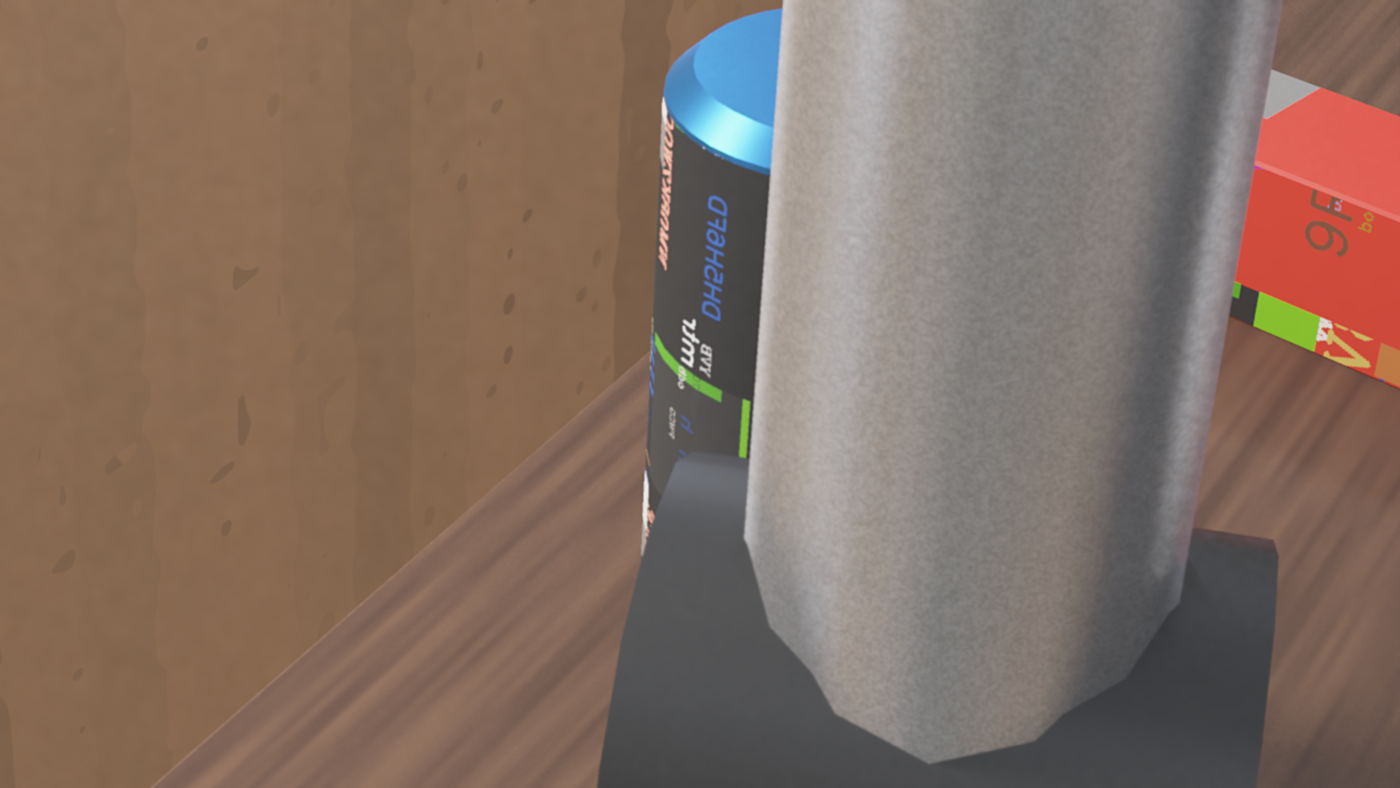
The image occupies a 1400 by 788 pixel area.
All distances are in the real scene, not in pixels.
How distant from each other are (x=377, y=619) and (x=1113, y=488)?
242 millimetres

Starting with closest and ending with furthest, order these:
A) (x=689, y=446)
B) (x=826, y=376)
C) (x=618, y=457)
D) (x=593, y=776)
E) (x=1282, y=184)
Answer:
(x=826, y=376) → (x=689, y=446) → (x=593, y=776) → (x=618, y=457) → (x=1282, y=184)

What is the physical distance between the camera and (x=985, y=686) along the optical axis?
302mm

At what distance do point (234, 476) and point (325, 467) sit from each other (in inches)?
2.44

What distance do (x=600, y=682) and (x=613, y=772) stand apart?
186 millimetres

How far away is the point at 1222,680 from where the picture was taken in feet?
1.01

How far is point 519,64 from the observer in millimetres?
1122

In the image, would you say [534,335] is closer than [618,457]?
No

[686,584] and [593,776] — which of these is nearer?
[686,584]

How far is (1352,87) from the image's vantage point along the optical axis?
0.72m

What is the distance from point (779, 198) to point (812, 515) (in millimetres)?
34

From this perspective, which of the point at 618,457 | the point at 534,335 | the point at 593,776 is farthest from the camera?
the point at 534,335

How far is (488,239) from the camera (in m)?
1.14

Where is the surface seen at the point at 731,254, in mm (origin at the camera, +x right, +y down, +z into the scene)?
(4, -20, 395)

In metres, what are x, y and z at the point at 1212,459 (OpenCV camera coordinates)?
(0.103, 0.013, 0.569)

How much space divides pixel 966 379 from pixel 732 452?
131mm

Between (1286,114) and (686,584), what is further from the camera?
(1286,114)

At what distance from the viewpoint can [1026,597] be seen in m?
0.30

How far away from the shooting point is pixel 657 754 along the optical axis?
0.31 metres

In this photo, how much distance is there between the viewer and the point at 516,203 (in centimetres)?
115.5

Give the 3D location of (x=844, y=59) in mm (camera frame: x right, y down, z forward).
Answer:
(14, -33, 275)

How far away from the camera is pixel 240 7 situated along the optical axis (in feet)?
3.08

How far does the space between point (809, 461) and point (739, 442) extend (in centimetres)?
11.1
